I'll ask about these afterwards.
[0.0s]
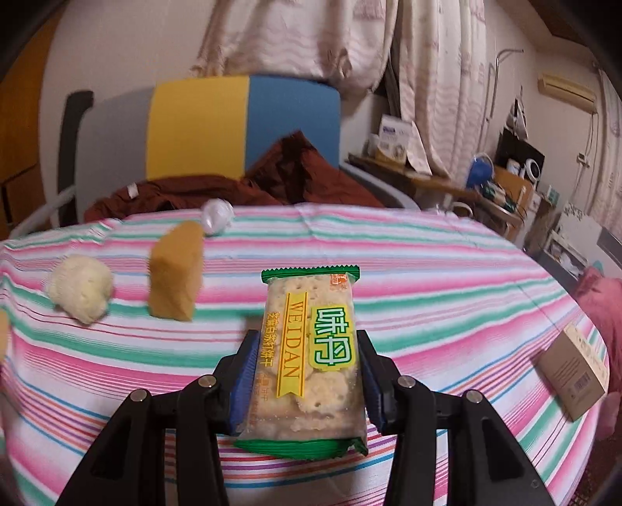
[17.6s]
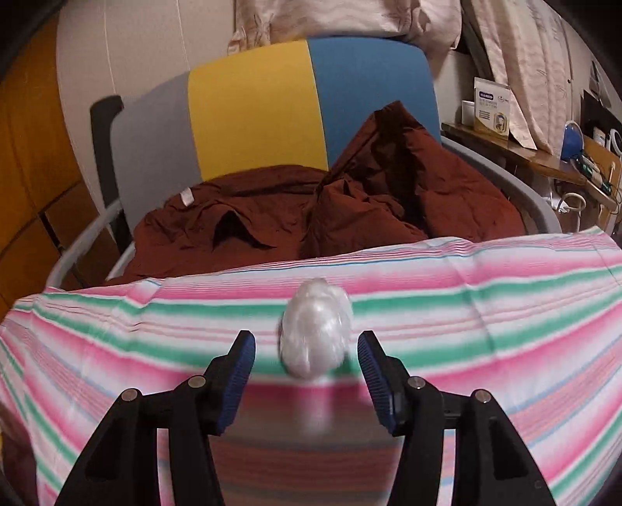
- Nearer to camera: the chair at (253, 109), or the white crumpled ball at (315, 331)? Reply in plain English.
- That's the white crumpled ball.
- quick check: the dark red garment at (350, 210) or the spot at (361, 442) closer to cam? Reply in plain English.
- the spot at (361, 442)
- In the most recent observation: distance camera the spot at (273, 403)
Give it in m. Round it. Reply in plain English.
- I'd estimate 0.13 metres.
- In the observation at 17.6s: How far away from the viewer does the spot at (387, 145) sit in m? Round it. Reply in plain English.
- About 0.46 metres.
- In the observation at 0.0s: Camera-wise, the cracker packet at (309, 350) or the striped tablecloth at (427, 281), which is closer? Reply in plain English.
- The closer one is the cracker packet.
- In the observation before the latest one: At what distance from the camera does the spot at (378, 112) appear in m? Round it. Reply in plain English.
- That's 1.07 metres.
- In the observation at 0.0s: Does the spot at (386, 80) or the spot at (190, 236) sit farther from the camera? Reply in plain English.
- The spot at (386, 80), it's more distant.
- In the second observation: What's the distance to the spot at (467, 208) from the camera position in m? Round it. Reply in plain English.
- That's 0.38 metres.
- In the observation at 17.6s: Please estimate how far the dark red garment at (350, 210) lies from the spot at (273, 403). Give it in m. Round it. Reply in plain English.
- ~0.26 metres
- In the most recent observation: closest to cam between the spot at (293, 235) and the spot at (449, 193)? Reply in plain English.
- Going with the spot at (449, 193).
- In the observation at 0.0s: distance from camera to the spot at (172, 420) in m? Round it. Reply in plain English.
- Looks like 0.06 metres.
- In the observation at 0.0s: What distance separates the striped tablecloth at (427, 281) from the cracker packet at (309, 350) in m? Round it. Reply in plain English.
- 0.21 metres
